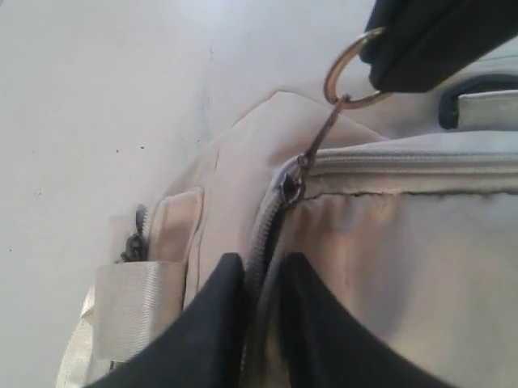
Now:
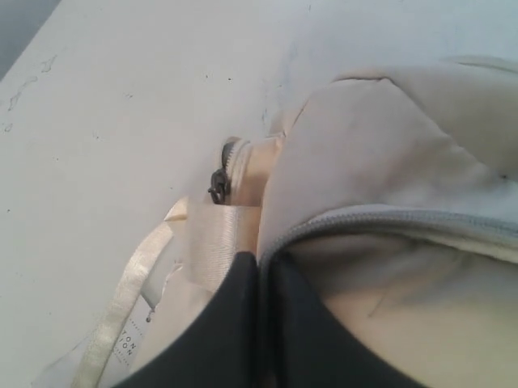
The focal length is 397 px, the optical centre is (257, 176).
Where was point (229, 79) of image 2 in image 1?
[143, 147]
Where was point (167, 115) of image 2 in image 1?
[84, 204]
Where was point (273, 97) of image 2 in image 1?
[194, 155]
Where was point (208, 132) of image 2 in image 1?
[132, 211]
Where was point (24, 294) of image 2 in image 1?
out of view
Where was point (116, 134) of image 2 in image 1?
[32, 240]
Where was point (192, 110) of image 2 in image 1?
[110, 191]
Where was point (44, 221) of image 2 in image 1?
out of view
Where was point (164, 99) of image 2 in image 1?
[78, 186]
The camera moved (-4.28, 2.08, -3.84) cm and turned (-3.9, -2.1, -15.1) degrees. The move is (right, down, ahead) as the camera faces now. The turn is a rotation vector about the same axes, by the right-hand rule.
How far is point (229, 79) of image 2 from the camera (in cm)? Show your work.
Same point in image 1: (143, 147)
Lens distortion: small
With the camera's turn undone = (143, 147) rotated by (3.9, 2.1, 15.1) degrees = (172, 93)
Parallax in x = 172 - 229 = -57 px
Pixels from centre = 172 - 257 = -85 px
Depth = (focal length * move right - pixels from centre * move ahead) / parallax = (397 * (-4.28) - (-85) * (-3.84)) / (-57) = (-1699.16 - 326.4) / (-57) = -2025.56 / (-57) = 35.5 cm
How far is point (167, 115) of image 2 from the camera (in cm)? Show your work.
Same point in image 1: (84, 204)
Lens distortion: small
With the camera's turn undone = (84, 204) rotated by (3.9, 2.1, 15.1) degrees = (103, 134)
Parallax in x = 103 - 167 = -64 px
Pixels from centre = 103 - 257 = -154 px
Depth = (focal length * move right - pixels from centre * move ahead) / parallax = (397 * (-4.28) - (-154) * (-3.84)) / (-64) = (-1699.16 - 591.36) / (-64) = -2290.52 / (-64) = 35.8 cm
